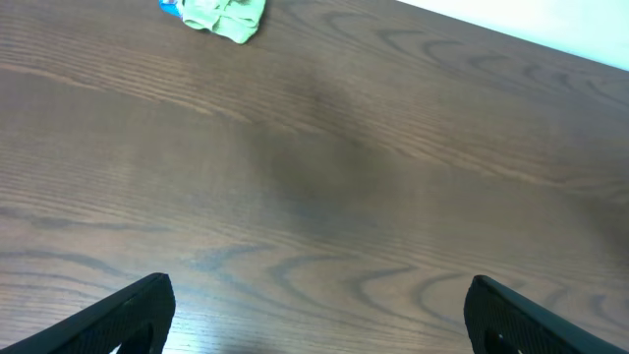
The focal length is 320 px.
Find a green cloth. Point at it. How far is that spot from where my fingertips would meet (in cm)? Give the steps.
Where the fingertips would meet: at (313, 290), depth ≈ 9.5 cm
Green cloth: at (228, 16), depth ≈ 49.0 cm
Ahead = object depth - fingertip depth = 49.0 - 9.5 = 39.5 cm
Right of the fingertips ≈ -13.6 cm
Down from the fingertips ≈ -28.3 cm
Straight-line distance = √(ahead² + right² + down²) = √(39.5² + (-13.6)² + (-28.3)²) = 50.5 cm
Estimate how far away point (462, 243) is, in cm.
51.8
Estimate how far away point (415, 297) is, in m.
0.473
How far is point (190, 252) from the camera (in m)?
0.424
